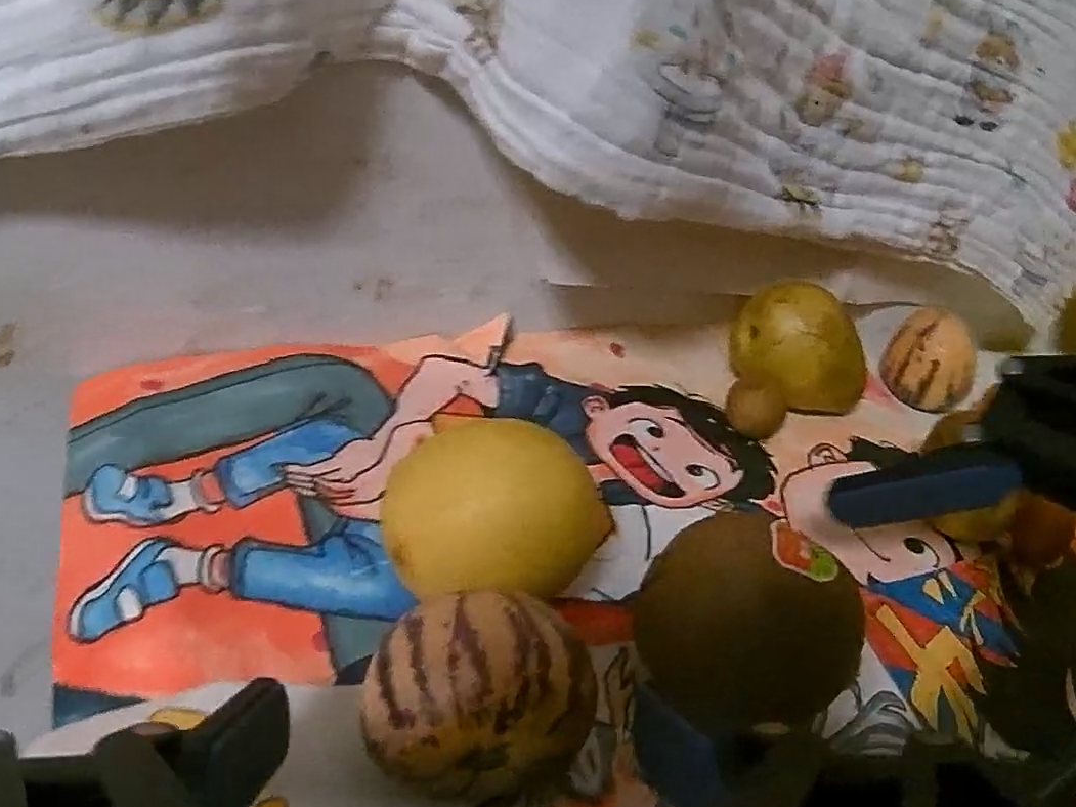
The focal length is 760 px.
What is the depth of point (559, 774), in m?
0.177
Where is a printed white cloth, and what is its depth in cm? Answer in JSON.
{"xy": [905, 27], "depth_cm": 23.0}
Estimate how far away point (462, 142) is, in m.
0.252
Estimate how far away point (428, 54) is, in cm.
21.4
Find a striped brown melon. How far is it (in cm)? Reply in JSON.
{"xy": [479, 687], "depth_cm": 14.8}
